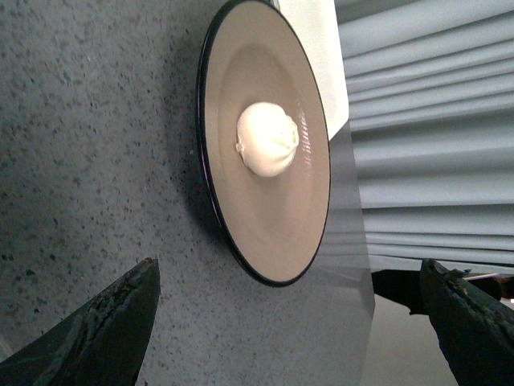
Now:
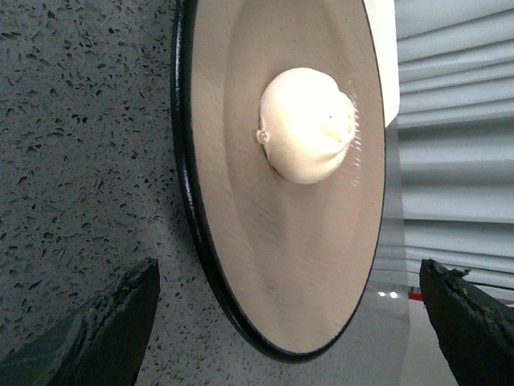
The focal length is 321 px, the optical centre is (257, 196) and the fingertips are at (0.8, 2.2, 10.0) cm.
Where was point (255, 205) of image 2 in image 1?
[237, 191]
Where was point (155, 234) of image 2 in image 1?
[177, 210]
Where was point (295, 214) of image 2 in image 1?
[264, 198]
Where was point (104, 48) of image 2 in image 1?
[145, 102]
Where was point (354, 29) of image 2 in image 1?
[298, 68]
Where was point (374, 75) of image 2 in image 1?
[316, 98]
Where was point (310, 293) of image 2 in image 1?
[277, 250]
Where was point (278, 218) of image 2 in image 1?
[253, 200]
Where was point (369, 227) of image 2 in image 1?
[320, 208]
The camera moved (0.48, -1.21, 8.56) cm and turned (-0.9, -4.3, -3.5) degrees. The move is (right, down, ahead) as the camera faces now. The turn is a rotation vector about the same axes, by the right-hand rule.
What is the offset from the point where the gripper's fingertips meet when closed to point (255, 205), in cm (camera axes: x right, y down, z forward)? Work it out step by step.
Match in image 1: (237, 191)
Lens distortion: small
Corrected for the turn = (237, 191) rotated by (0.9, 4.3, 3.5) degrees = (262, 185)
Parallax in y = 185 − 205 = -20 px
Pixels from centre = 185 − 196 = -11 px
Depth = (focal length × move down − pixels from centre × move ahead) / parallax = (321 × (-1.21) − (-11) × 8.56) / (-20) = (-388.41 − (-94.16)) / (-20) = -294.25 / (-20) = 14.7 cm
Right of the camera = (x − centre x) × depth / focal length = (255 − 257) × 14.7 / 321 = -0.1 cm
Down from the camera = (y − centre y) × depth / focal length = (205 − 196) × 14.7 / 321 = 0.4 cm
From the fingertips = (right, down, depth) − fingertips = (-0.1, 0.4, 14.7) − (0.8, 2.2, 10.0) = (-0.9, -1.8, 4.7) cm
Between the fingers? no
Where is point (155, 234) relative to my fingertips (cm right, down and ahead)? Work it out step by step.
Match in image 1: (177, 210)
Lens distortion: small
Corrected for the turn = (177, 210) rotated by (0.9, 4.3, 3.5) degrees = (202, 201)
Parallax in x = 202 − 155 = 47 px
Pixels from centre = 202 − 257 = -55 px
Depth = (focal length × move right − pixels from centre × move ahead) / parallax = (321 × 0.48 − (-55) × 8.56) / 47 = (154.08 − (-470.8)) / 47 = 624.88 / 47 = 13.3 cm
Right of the camera = (x − centre x) × depth / focal length = (155 − 257) × 13.3 / 321 = -4.2 cm
Down from the camera = (y − centre y) × depth / focal length = (234 − 196) × 13.3 / 321 = 1.6 cm
From the fingertips = (right, down, depth) − fingertips = (-4.2, 1.6, 13.3) − (0.8, 2.2, 10.0) = (-5.0, -0.6, 3.3) cm
Between the fingers? no
